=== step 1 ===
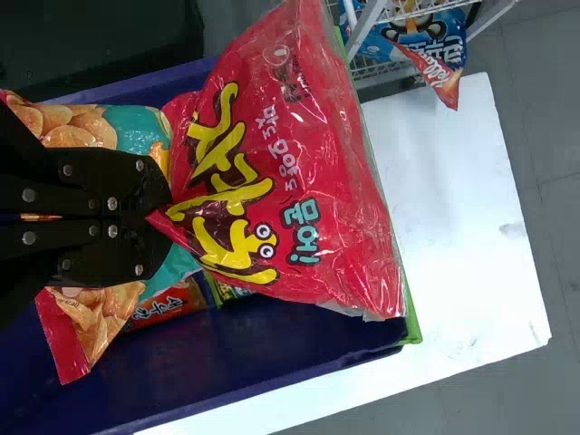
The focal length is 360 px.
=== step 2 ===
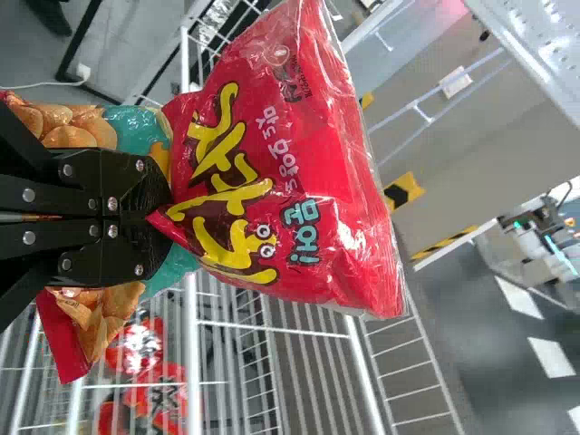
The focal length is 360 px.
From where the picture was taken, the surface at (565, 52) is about 40.1cm away.
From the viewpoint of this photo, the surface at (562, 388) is 479.4cm away.
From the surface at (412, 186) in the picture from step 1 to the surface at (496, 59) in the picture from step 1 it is 51.6cm.
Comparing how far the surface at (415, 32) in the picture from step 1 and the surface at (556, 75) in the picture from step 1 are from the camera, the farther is the surface at (556, 75) in the picture from step 1.
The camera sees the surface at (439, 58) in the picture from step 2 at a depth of 175.8cm.
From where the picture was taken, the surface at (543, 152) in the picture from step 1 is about 98.1cm away.
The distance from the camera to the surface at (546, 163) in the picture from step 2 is 169.2cm.
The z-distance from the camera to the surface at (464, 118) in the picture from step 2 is 156.0cm.
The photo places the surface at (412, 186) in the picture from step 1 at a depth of 75.2cm.
